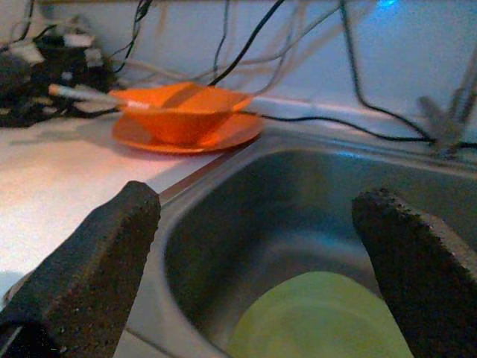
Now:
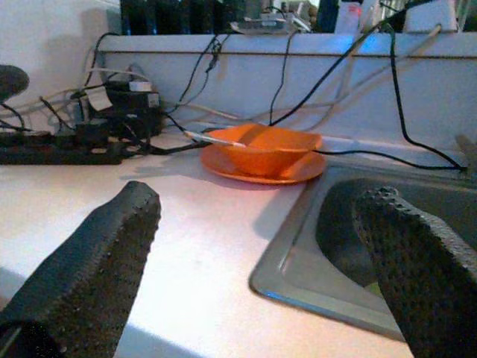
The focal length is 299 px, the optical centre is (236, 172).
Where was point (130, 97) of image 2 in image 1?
[61, 53]
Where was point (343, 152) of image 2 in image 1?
[298, 119]
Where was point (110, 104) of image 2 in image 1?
[40, 61]
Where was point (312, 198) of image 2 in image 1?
[216, 171]
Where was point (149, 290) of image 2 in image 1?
out of view
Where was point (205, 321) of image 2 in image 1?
out of view
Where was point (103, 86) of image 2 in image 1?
[33, 40]
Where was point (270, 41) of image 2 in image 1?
out of view
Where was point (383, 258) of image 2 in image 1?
on the gripper
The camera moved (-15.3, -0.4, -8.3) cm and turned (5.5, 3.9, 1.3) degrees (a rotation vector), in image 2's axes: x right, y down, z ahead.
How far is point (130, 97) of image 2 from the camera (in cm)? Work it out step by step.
In image 1: (61, 53)
Lens distortion: small
Without the rotation = (61, 53) rotated by (-5.5, -3.9, -1.3) degrees = (36, 85)
Parallax in x = 36 - 130 = -94 px
Pixels from centre = 36 - 236 = -200 px
Depth = (focal length · move right - pixels from centre · move ahead) / parallax = (299 · (-15.3) - (-200) · (-8.3)) / (-94) = (-4574.7 - 1660) / (-94) = -6234.7 / (-94) = 66.3 cm
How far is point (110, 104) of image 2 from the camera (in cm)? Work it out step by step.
In image 1: (40, 61)
Lens distortion: small
Without the rotation = (40, 61) rotated by (-5.5, -3.9, -1.3) degrees = (14, 93)
Parallax in x = 14 - 110 = -96 px
Pixels from centre = 14 - 236 = -222 px
Depth = (focal length · move right - pixels from centre · move ahead) / parallax = (299 · (-15.3) - (-222) · (-8.3)) / (-96) = (-4574.7 - 1842.6) / (-96) = -6417.3 / (-96) = 66.8 cm
